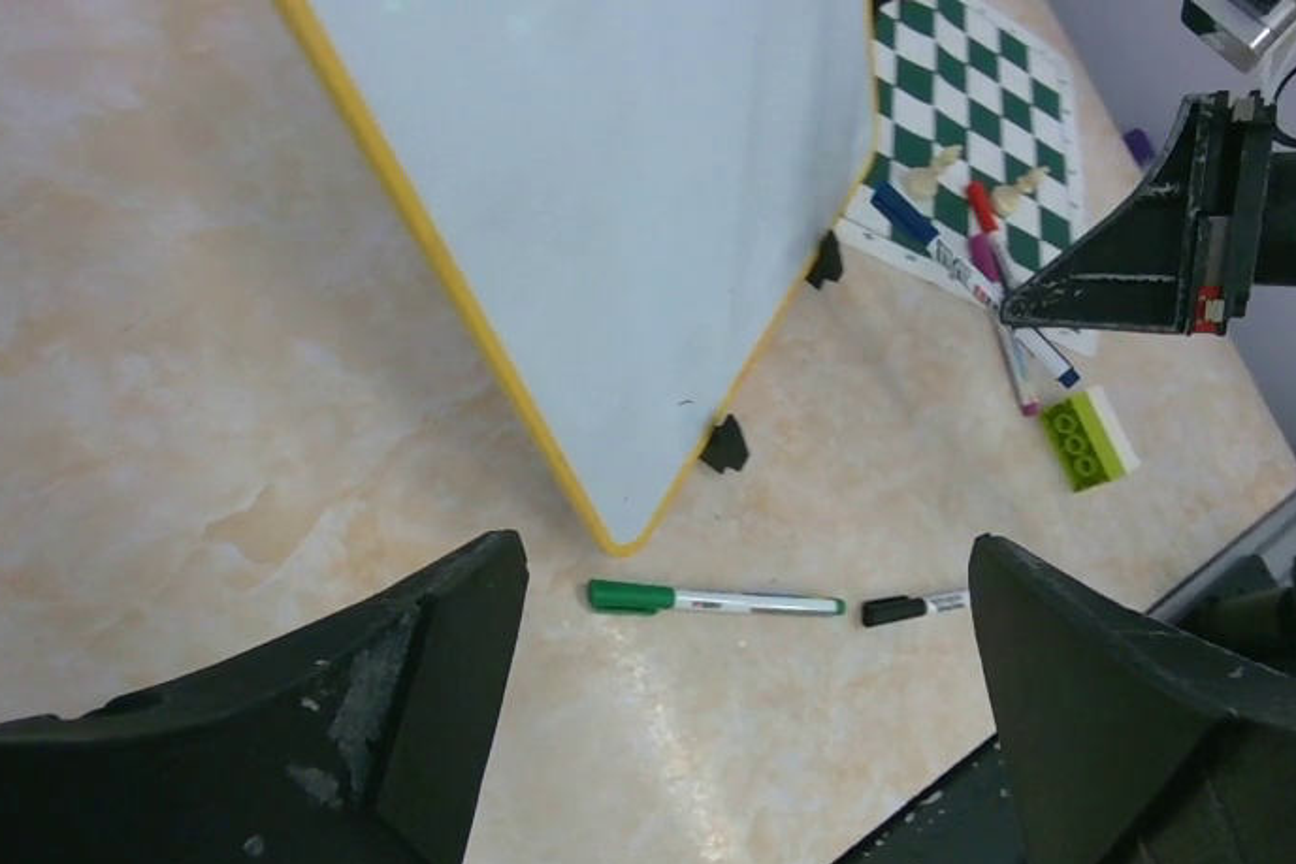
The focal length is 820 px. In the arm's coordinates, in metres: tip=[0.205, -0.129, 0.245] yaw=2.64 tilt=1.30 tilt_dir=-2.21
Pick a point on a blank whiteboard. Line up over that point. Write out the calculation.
Blank whiteboard: pixel (618, 145)
Where the gripper would land: (489, 690)
Error right in the image ~ -0.001 m
Error up in the image ~ 0.179 m
Image right, in the arm's axes = (cos(yaw), sin(yaw)) = (cos(2.64), sin(2.64)) = (-0.877, 0.481)
Image up, in the arm's axes = (-sin(yaw), cos(yaw)) = (-0.481, -0.877)
Move = error right * image right + error up * image up = -0.001 * (-0.877, 0.481) + 0.179 * (-0.481, -0.877) = (-0.085, -0.157) m
Target = tip + move = (0.205, -0.129) + (-0.085, -0.157) = (0.120, -0.286) m
Length of the move = sqrt((-0.085)**2 + (-0.157)**2) = 0.179 m
Lined up before the move (within 0.02 m)? 0.179 >= 0.02, so no
